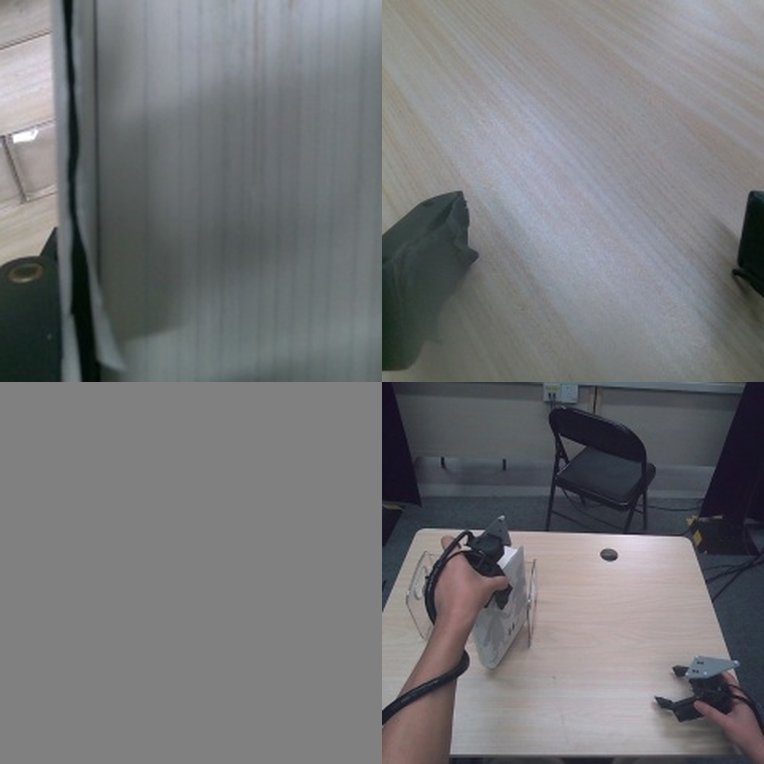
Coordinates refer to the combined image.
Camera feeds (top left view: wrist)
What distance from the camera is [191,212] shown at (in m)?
0.060

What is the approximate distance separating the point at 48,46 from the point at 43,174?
83 mm

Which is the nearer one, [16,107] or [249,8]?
[249,8]

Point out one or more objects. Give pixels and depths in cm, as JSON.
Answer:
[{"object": "book", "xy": [270, 176], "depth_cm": 6.0}]

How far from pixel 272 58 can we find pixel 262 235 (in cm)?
2.5

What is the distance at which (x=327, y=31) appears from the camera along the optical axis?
0.189 feet

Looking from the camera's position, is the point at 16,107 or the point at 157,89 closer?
the point at 157,89

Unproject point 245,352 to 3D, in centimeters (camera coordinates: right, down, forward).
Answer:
(0.8, 2.4, 6.3)

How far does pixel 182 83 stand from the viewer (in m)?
0.057

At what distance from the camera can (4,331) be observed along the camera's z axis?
60 millimetres

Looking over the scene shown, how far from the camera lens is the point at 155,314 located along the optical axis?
61 mm

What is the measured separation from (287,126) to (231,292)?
0.025 m

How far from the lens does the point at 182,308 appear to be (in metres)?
0.062

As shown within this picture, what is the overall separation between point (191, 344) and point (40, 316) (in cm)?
2.4

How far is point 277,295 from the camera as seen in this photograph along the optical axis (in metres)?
0.062

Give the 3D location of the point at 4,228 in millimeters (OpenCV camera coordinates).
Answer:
(-124, 25, 268)

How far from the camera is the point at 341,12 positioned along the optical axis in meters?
0.057
